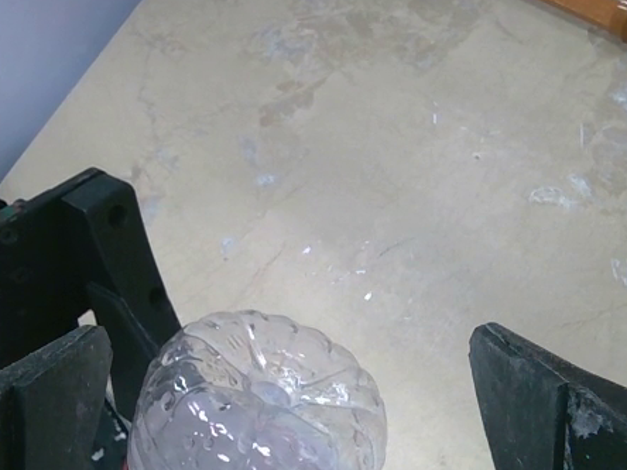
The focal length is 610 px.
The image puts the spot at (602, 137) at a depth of 0.447 meters.
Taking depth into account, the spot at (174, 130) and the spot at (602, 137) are 0.405 meters apart.
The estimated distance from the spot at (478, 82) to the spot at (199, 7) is 0.342 meters.
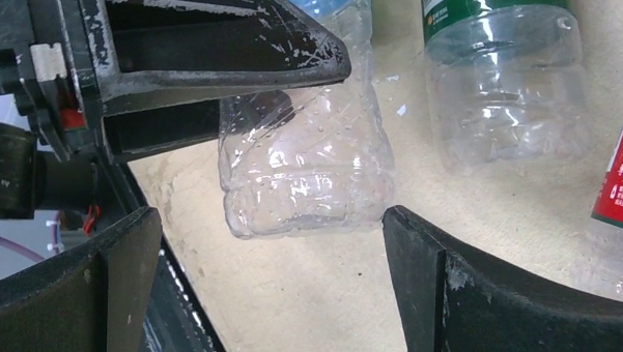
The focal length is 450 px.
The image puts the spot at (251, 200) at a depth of 0.151 meters.
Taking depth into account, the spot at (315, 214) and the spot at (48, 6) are 0.097 meters apart.
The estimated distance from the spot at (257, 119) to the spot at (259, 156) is 0.013 meters.
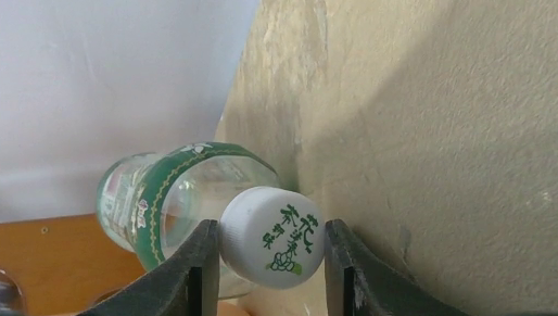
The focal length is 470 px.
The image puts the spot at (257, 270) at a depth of 0.127 meters.
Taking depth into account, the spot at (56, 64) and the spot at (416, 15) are 0.261 meters apart.
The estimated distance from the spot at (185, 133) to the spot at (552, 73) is 0.385 meters.
